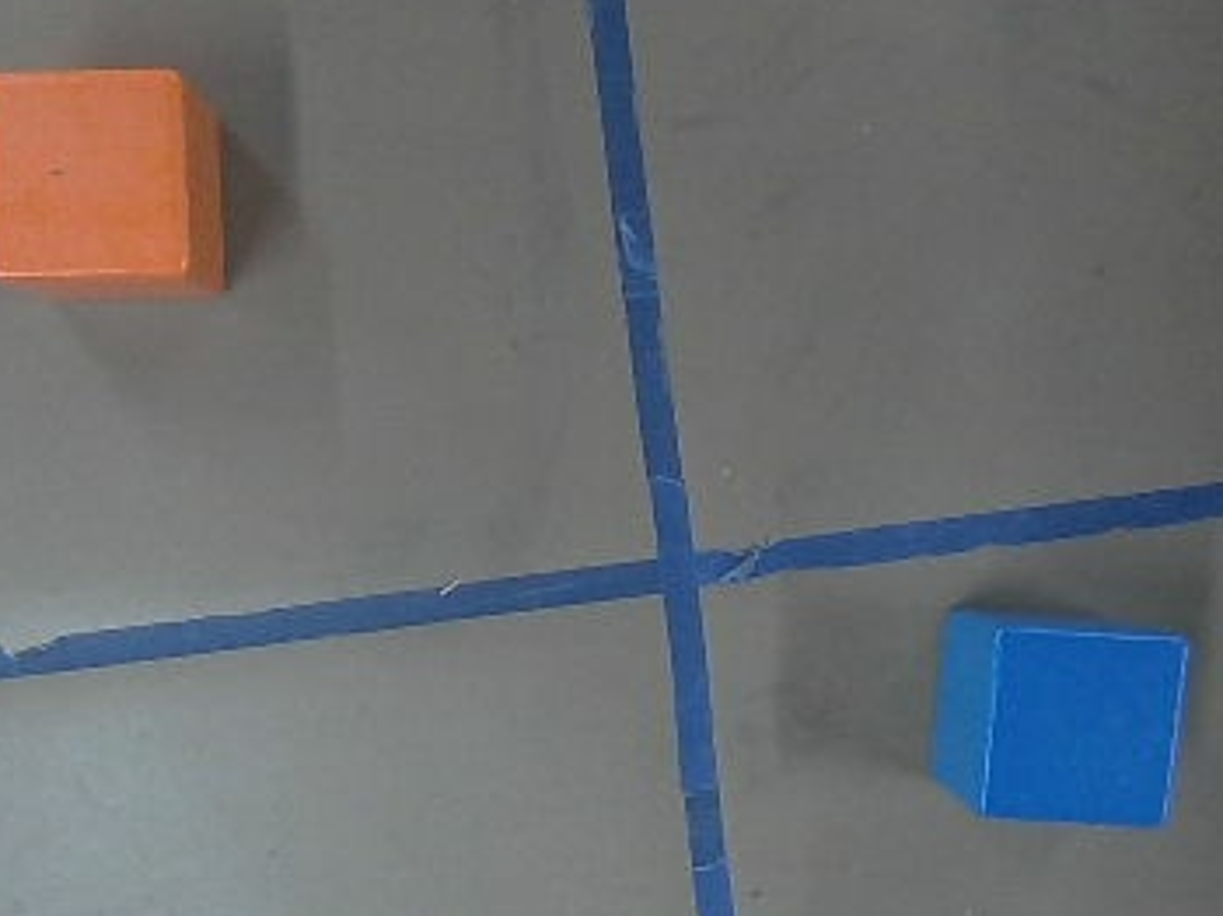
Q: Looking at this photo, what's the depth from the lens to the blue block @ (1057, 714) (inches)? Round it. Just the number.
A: 16
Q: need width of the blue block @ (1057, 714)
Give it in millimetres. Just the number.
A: 63
